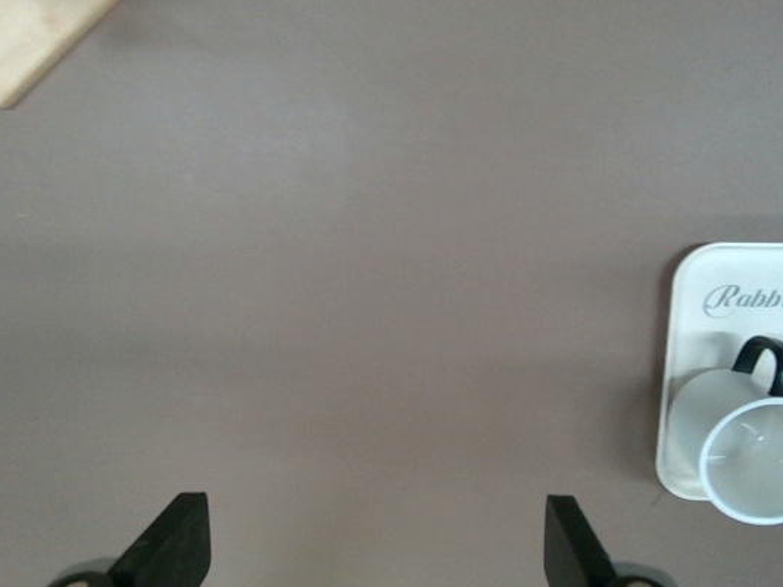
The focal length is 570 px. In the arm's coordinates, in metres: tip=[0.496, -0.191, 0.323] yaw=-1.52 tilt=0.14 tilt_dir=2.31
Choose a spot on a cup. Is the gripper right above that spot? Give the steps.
Cup: at (769, 456)
Where the gripper would land: (441, 316)
Error right in the image ≈ 0.267 m
Error up in the image ≈ -0.113 m
Image right, in the arm's axes = (cos(yaw), sin(yaw)) = (cos(-1.52), sin(-1.52)) = (0.051, -0.999)
Image up, in the arm's axes = (-sin(yaw), cos(yaw)) = (0.999, 0.051)
Move = error right × image right + error up × image up = 0.267 × (0.051, -0.999) + (-0.113) × (0.999, 0.051) = (-0.099, -0.272) m
New position = tip + move = (0.496, -0.191) + (-0.099, -0.272) = (0.397, -0.463) m
Length of the move = √((-0.099)² + (-0.272)²) = 0.289 m
Lined up (within 0.02 m)? 0.289 ≥ 0.02, so no
